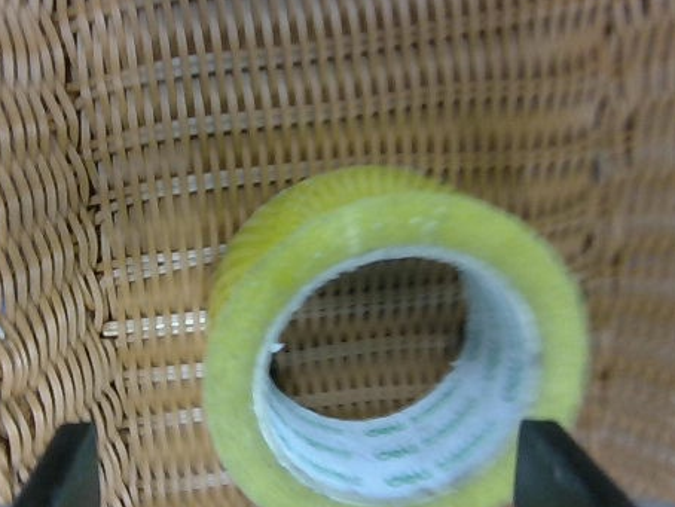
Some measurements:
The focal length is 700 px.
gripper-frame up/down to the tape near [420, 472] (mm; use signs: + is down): 39
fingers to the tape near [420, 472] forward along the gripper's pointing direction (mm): 57
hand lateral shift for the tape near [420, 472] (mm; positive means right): 39
